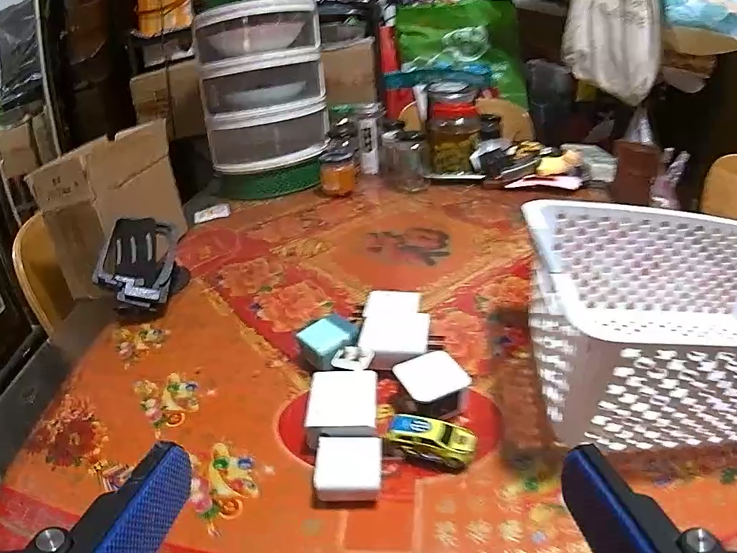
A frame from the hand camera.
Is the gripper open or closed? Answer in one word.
Open
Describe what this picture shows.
A gripper faces a cluttered table with a red and orange patterned cover, holding small white blocks, a toy car, a white plastic basket, jars and a drawer unit.
What is the depth value of the yellow toy car at column 431, row 441 in millimeters? Tell me briefly.
Its depth is about 294 millimetres.
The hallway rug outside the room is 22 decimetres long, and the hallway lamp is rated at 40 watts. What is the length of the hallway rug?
22 decimetres
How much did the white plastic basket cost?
Can't tell from the photo.
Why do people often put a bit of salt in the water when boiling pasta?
It seasons the pasta as it cooks.
